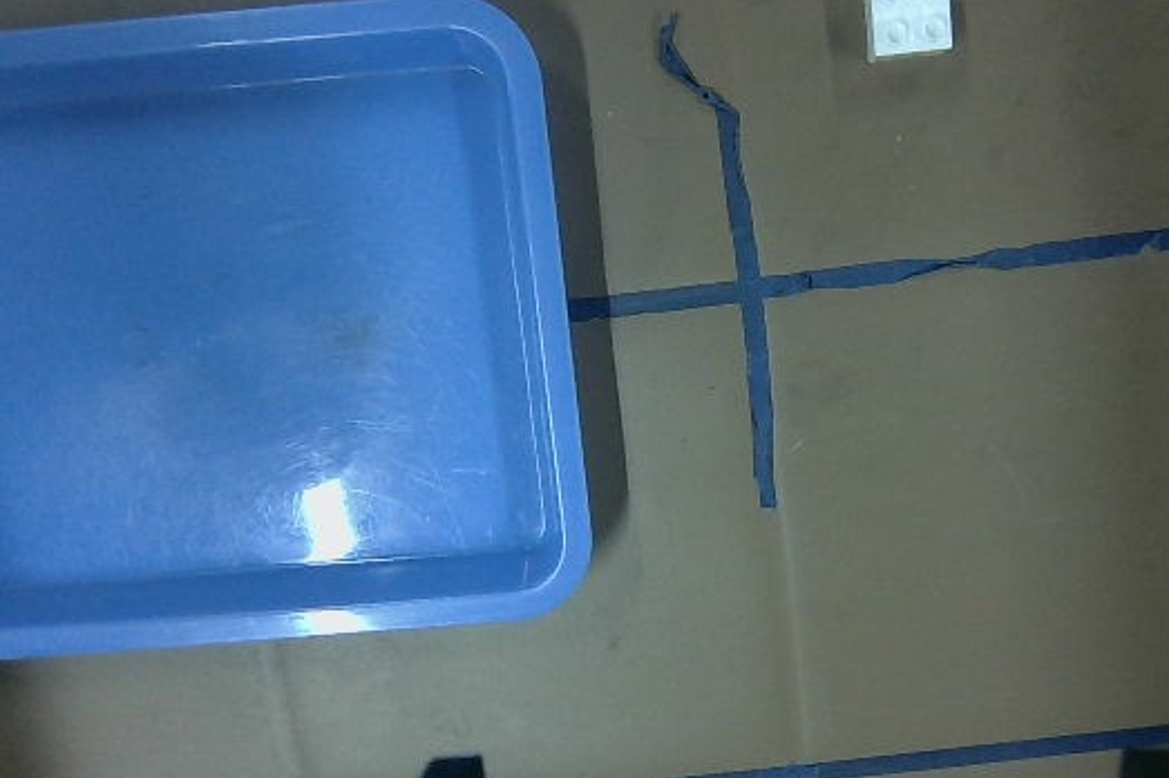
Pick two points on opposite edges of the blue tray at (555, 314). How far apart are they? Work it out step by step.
Real span ≈ 26.5 cm
Edges: (254, 9), (298, 635)
Span in the image = √((298 − 254)² + (635 − 9)²) = 628 px
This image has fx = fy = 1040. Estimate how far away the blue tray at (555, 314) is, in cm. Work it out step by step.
Distance from the camera = focal length × real span ÷ span in the image = 1040 × 26.5 ÷ 628 = 43.9 cm
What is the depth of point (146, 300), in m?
0.46
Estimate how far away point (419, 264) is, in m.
0.46
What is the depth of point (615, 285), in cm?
46.3
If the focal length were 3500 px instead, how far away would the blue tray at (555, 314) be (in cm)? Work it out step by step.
Distance from the camera = focal length × real span ÷ span in the image = 3500 × 26.5 ÷ 628 = 147.7 cm
